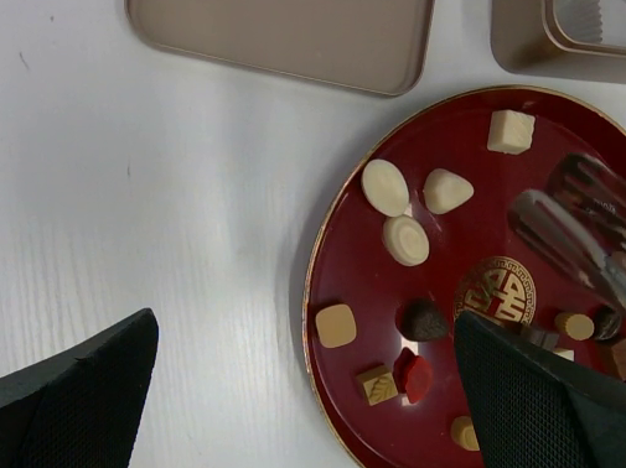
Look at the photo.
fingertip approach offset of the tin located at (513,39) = 9.2 in
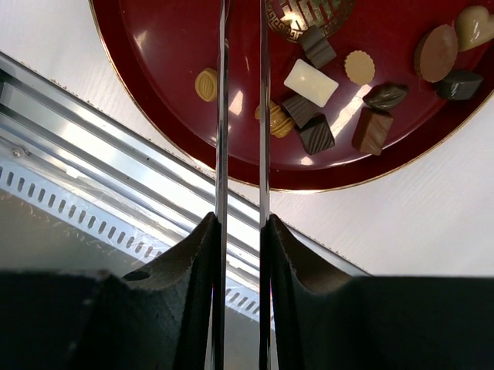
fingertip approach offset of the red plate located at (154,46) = 6.0 in
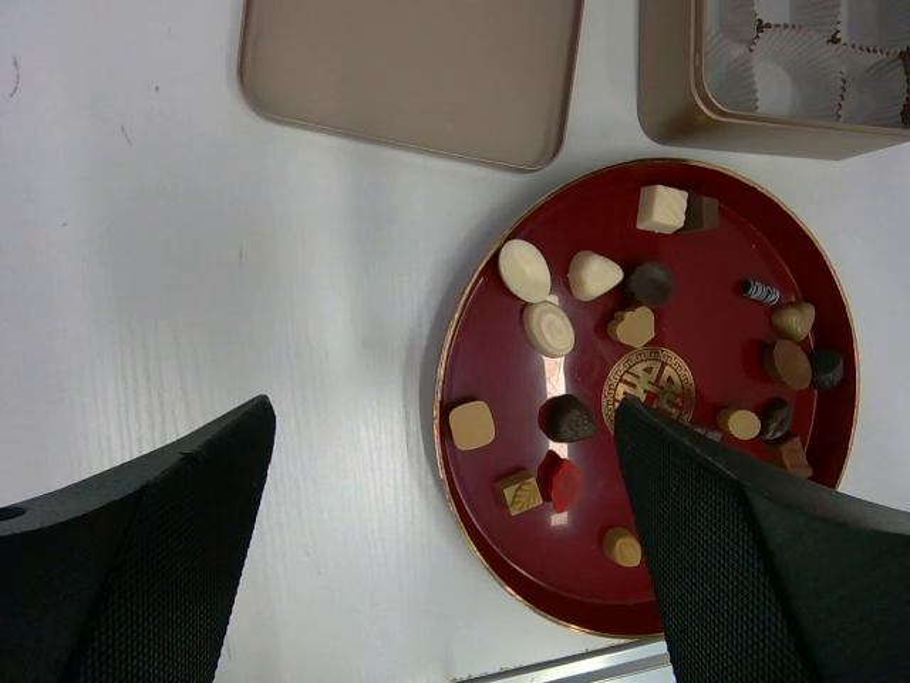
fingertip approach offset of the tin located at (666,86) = 9.6 in
